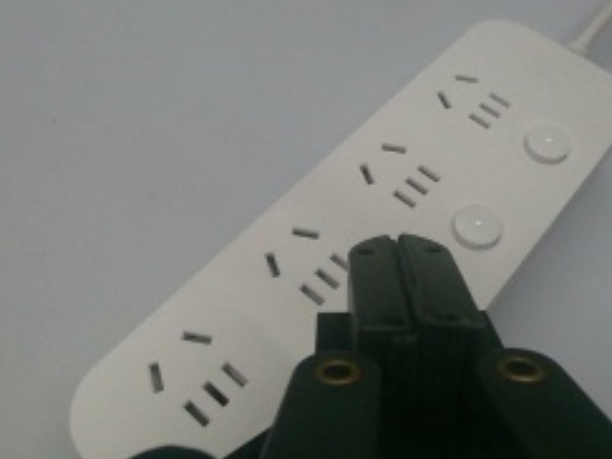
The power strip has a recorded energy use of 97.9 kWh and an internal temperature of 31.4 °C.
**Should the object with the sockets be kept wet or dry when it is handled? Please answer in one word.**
Dry

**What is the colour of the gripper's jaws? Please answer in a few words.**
Black or very dark

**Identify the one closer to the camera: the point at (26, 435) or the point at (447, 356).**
the point at (447, 356)

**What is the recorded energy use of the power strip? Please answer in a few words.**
97.9 kWh

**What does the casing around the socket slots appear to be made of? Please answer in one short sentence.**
It appears to be made of plastic.

